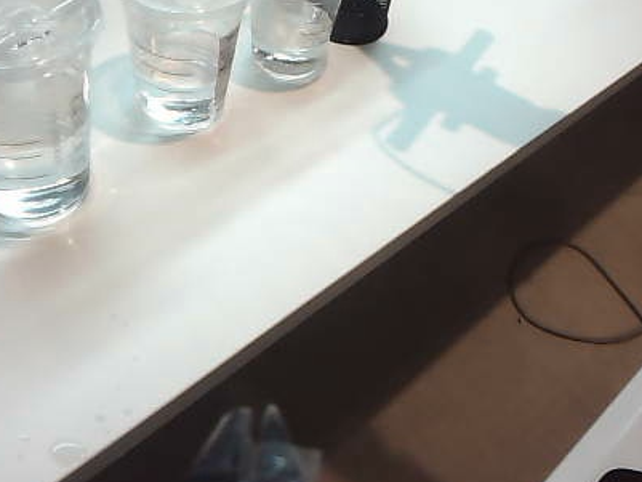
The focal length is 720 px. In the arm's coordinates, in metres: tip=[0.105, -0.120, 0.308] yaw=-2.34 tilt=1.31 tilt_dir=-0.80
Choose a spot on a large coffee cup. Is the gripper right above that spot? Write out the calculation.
Large coffee cup: pixel (5, 84)
Spot straight below the gripper: below the image
Error right in the image ≈ -0.135 m
Error up in the image ≈ 0.241 m
Image right, in the arm's axes = (cos(yaw), sin(yaw)) = (cos(-2.34), sin(-2.34)) = (-0.696, -0.718)
Image up, in the arm's axes = (-sin(yaw), cos(yaw)) = (0.718, -0.696)
Move = error right · image right + error up · image up = -0.135 · (-0.696, -0.718) + 0.241 · (0.718, -0.696) = (0.267, -0.071) m
New position = tip + move = (0.105, -0.120) + (0.267, -0.071) = (0.372, -0.191) m
Distance to move = √(0.267² + (-0.071)²) = 0.276 m
Lined up (within 0.02 m)? 0.276 ≥ 0.02, so no
